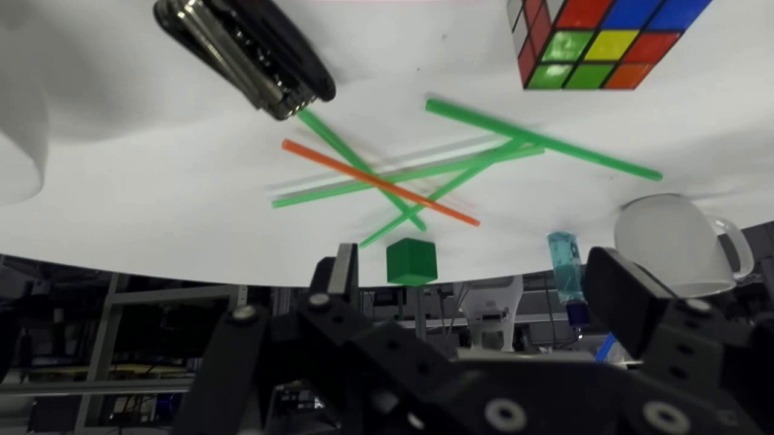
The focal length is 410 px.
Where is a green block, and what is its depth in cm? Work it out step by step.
Pixel: (411, 261)
Endpoints: (386, 262), (437, 261)
Span in the image = sqrt((437 - 386)**2 + (262 - 261)**2) = 51 px
Actual span ~ 6.6 cm
Distance from the camera = focal length * actual span / span in the image = 410 * 6.6 / 51 = 53.1 cm
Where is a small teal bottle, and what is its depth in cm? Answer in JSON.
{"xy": [566, 266], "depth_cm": 51.3}
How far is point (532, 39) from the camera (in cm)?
17.9
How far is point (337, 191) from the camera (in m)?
0.378
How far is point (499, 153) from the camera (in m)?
0.334
